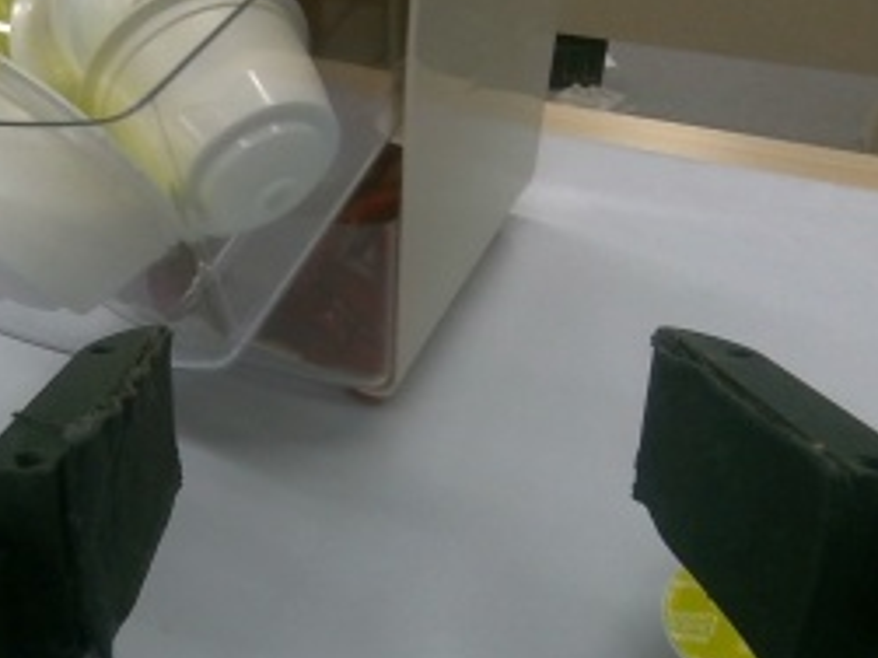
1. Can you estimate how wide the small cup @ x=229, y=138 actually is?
5 centimeters
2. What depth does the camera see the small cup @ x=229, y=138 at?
14 centimeters
